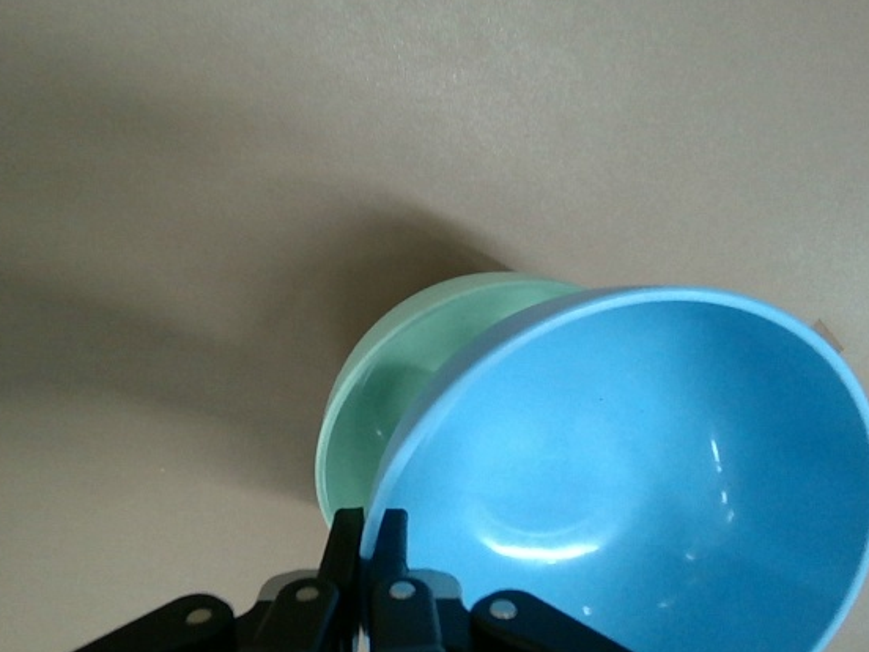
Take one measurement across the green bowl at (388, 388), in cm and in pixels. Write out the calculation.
Actual size ≈ 9.6 cm
Edge pixels: (315, 474), (510, 272)
Size in the image = sqrt((510 - 315)^2 + (474 - 272)^2) = 281 px
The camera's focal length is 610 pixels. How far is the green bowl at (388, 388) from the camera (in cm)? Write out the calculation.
Depth = focal length * actual size / size in the image = 610 * 9.6 / 281 = 20.8 cm
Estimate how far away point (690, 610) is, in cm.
17.2
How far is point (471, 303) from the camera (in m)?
0.208
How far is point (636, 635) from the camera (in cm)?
17.5
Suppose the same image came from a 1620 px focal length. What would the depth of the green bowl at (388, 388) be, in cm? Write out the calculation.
Depth = focal length * actual size / size in the image = 1620 * 9.6 / 281 = 55.3 cm
